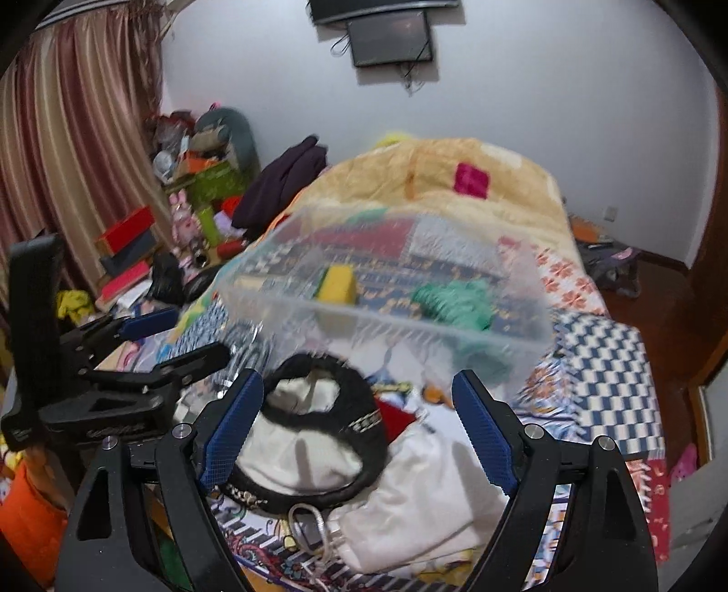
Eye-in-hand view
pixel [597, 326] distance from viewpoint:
0.223 meters.
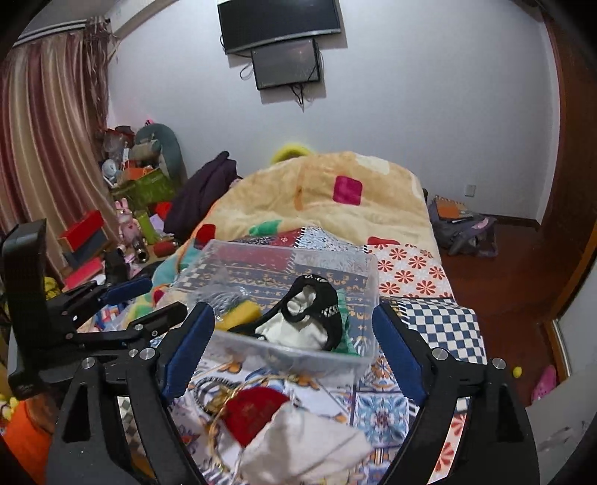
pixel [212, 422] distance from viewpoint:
0.192 meters.
